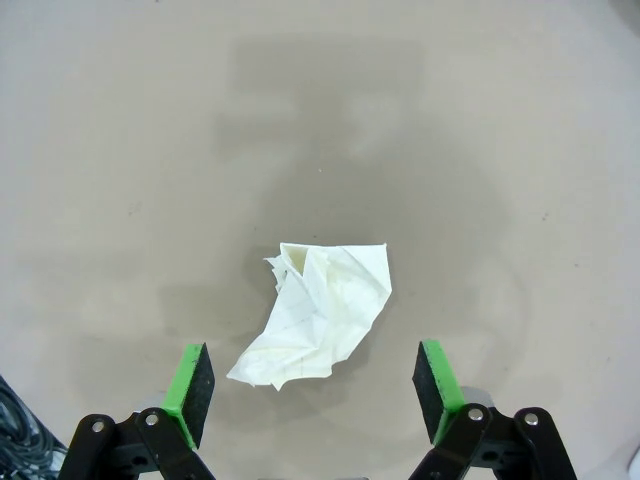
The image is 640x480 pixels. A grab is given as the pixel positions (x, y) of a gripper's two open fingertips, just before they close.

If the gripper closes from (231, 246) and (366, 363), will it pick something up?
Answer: No

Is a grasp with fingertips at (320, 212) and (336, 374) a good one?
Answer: Yes

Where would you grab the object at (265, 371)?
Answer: [[297, 383], [311, 217]]

